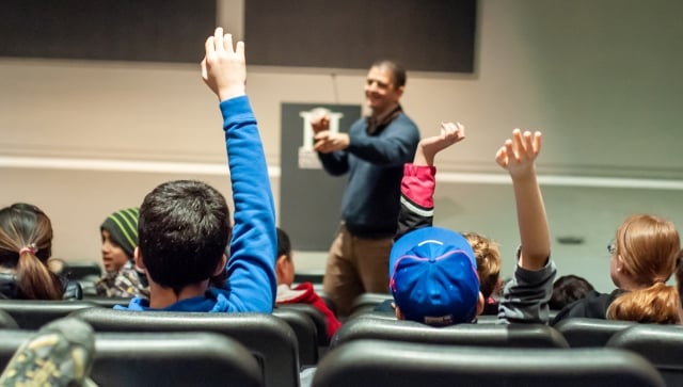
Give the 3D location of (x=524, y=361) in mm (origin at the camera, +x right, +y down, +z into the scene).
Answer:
(248, 229, 1041)

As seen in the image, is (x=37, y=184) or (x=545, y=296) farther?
(x=37, y=184)

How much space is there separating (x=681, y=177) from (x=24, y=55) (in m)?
4.47

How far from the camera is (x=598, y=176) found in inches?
203

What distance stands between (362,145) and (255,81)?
1470mm

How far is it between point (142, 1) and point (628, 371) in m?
4.60

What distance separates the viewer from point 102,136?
5.18 metres

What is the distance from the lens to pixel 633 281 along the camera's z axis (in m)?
2.20

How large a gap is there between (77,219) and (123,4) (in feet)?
4.82

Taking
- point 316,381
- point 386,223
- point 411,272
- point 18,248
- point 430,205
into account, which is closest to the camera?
point 316,381

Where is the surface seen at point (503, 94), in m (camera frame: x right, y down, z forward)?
(1.07, -0.66, 5.07)

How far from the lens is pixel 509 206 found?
5082 mm

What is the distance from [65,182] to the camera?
17.0 ft

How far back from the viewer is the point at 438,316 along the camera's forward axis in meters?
1.43

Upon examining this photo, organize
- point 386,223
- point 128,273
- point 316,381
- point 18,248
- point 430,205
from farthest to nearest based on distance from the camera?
point 386,223, point 128,273, point 18,248, point 430,205, point 316,381

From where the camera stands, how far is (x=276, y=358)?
4.40 feet

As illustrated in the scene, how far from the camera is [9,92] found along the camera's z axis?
516 centimetres

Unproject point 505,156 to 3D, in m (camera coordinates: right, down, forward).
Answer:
(0.31, -0.07, 1.45)

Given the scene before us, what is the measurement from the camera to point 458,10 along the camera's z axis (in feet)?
16.3

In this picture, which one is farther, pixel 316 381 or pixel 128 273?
pixel 128 273

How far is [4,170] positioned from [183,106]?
4.24ft

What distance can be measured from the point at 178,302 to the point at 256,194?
264 millimetres

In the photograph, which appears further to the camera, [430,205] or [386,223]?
[386,223]
